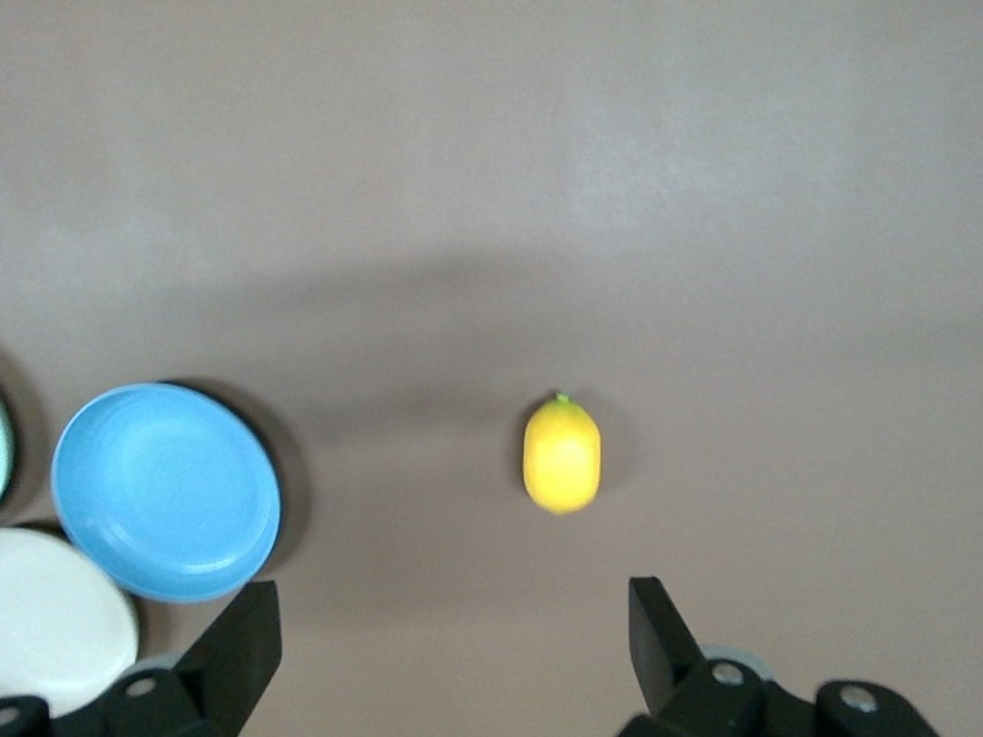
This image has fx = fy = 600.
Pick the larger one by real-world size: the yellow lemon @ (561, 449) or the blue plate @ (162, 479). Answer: The blue plate.
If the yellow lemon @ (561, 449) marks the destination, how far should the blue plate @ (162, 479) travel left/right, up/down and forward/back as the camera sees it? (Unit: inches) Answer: Right 13.3 inches, up 1.5 inches and back 3.2 inches.
